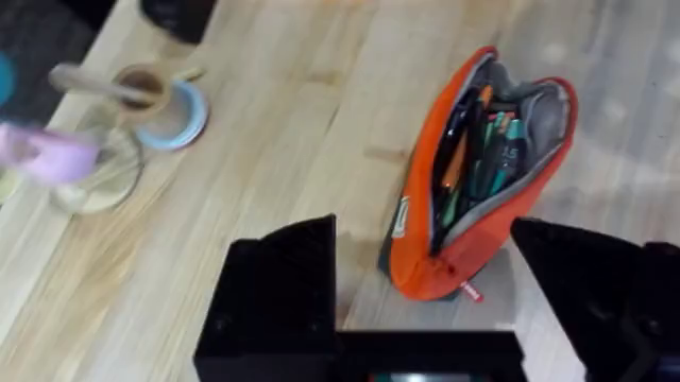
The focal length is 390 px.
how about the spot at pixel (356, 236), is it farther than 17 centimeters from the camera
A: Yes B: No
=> A
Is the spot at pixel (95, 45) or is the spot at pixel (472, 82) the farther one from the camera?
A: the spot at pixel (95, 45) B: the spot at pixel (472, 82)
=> A
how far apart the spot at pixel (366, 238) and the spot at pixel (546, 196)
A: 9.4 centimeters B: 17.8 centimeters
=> B
